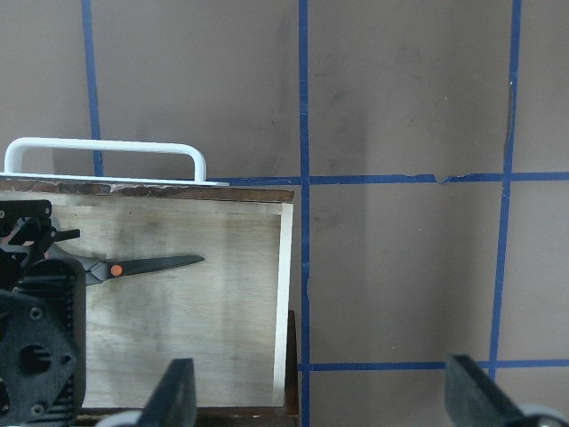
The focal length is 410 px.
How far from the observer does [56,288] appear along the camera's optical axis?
0.234 m

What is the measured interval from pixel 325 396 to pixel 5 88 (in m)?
0.538

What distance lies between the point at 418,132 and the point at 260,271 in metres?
0.252

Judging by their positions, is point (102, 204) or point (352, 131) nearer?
point (102, 204)

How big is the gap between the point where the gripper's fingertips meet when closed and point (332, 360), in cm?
38.9

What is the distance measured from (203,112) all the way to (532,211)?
40.8 centimetres

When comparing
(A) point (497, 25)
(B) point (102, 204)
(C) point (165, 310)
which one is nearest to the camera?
(B) point (102, 204)

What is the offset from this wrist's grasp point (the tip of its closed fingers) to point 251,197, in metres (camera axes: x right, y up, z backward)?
(-0.040, 0.070, -0.151)

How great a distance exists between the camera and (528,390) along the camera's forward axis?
528 millimetres

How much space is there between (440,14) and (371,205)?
0.227 m

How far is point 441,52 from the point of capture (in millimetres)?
463

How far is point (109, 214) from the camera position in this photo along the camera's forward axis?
14.25 inches

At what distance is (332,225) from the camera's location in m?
0.496

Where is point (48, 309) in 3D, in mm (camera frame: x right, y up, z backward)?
(-132, -54, -225)

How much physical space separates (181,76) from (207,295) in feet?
0.840

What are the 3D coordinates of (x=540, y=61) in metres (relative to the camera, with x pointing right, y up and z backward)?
(0.284, 0.169, -0.463)

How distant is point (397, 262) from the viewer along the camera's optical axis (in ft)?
1.649

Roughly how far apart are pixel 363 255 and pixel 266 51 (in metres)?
0.265

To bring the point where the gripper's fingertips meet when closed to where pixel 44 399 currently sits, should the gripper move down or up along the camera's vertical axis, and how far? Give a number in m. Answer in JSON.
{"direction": "down", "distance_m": 0.043}

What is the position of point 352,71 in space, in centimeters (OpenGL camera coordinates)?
(7.1, 15.8, -46.7)

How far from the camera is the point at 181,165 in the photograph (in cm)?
48.6

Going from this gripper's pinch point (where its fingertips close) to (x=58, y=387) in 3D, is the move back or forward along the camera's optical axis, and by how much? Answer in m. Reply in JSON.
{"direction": "forward", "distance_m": 0.064}

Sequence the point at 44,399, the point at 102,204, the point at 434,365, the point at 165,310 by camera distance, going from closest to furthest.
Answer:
the point at 44,399 → the point at 102,204 → the point at 165,310 → the point at 434,365

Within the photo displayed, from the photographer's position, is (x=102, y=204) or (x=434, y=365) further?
(x=434, y=365)

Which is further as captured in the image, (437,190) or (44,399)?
(437,190)

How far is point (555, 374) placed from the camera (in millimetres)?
525

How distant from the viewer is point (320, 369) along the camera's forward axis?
0.526 meters
